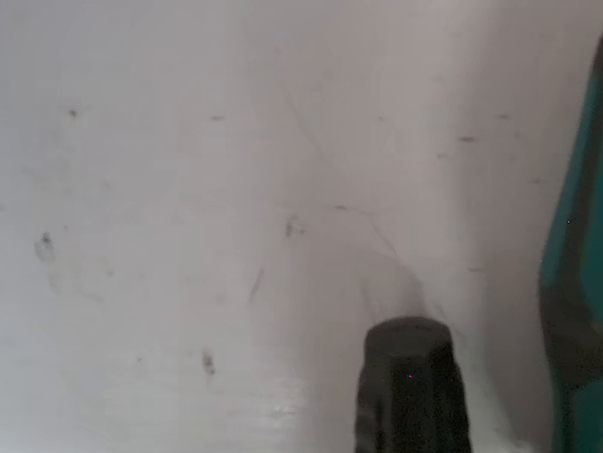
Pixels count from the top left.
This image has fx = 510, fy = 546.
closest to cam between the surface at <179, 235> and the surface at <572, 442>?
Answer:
surface at <572, 442>
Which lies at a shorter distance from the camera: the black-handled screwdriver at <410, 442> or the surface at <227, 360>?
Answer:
black-handled screwdriver at <410, 442>
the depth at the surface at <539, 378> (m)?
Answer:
0.08
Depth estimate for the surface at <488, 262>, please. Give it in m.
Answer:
0.08
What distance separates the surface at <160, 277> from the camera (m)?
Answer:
0.10
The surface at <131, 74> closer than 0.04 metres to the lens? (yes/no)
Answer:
no
